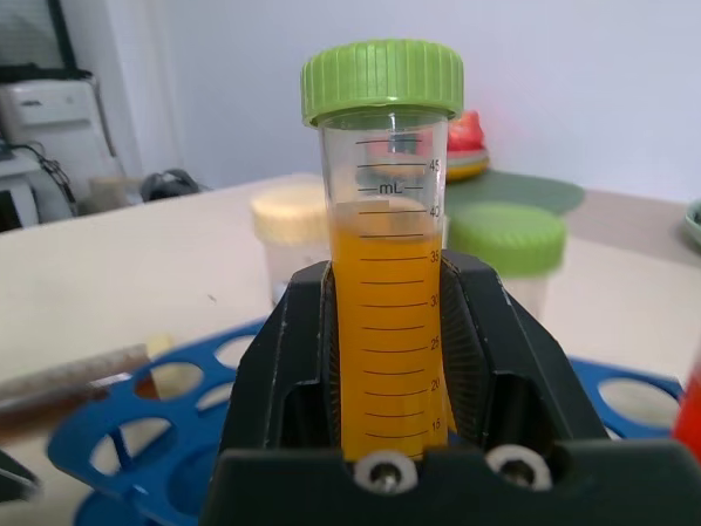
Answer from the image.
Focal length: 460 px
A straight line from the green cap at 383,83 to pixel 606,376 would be 5.7 inches long.
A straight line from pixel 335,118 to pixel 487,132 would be 24.9 inches long.
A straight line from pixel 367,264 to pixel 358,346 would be 0.7 inches long.
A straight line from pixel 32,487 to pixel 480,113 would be 26.3 inches long.
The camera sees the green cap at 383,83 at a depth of 3.1 inches.
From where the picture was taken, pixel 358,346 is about 3.8 inches away.
